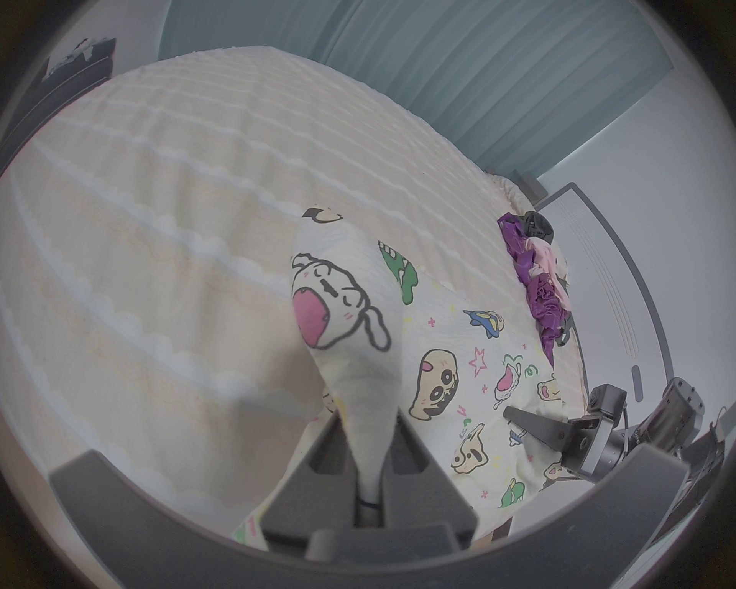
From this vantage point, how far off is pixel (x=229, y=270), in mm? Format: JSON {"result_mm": 124}
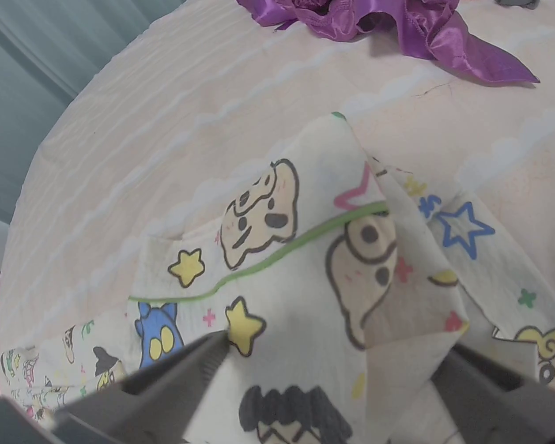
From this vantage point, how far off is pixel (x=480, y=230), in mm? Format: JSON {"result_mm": 76}
